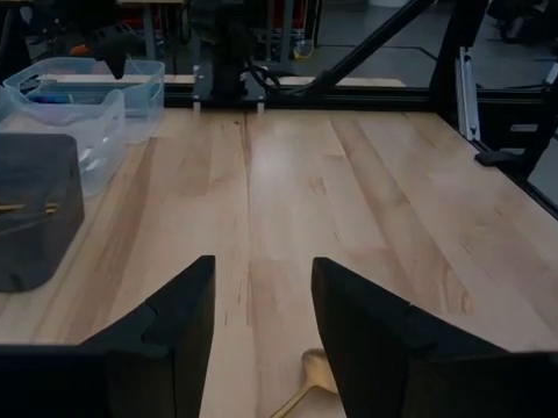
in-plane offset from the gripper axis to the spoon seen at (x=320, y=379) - 45 millimeters to the right, then 131 millimeters down
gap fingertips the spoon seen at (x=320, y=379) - 170 millimeters
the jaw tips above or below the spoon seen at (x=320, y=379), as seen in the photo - above
